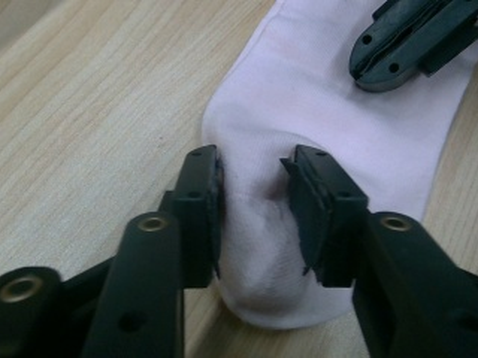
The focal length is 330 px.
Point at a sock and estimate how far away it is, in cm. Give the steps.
Position in the image: (289, 100)
Edge pixels: (208, 105), (426, 198)
Size in pixels = sqrt((426 - 208)^2 + (198 - 105)^2) = 237 px
Real size ≈ 8.3 cm
Depth = focal length * real size / size in pixels = 330 * 8.3 / 237 = 11.6 cm
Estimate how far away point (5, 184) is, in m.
0.109
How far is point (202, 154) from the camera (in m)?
0.096
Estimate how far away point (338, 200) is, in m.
0.070
